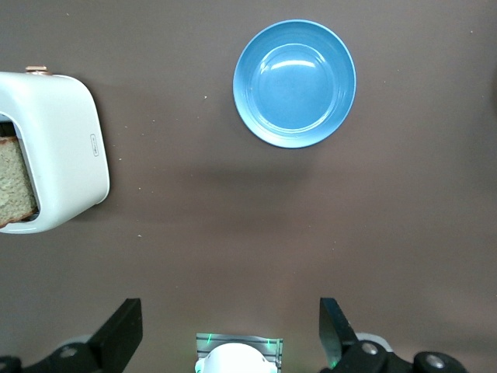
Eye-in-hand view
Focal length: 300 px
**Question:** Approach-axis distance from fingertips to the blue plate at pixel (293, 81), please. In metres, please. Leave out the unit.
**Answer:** 0.358

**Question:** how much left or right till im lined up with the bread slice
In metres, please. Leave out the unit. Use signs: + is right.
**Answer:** -0.307

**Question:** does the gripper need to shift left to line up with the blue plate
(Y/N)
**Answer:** N

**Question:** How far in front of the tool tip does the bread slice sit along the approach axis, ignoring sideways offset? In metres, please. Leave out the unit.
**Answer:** 0.243

